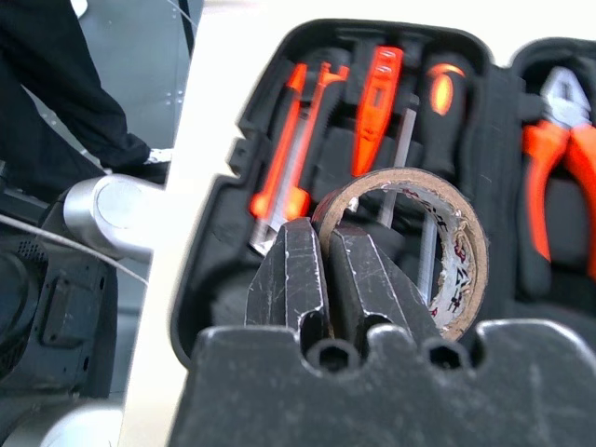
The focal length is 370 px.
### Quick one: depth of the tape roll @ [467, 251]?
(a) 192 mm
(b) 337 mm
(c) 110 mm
c

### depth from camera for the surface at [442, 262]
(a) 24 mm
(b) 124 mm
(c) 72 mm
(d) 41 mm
b

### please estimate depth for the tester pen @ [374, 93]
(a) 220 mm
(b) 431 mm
a

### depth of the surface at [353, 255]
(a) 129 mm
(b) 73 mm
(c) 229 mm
b

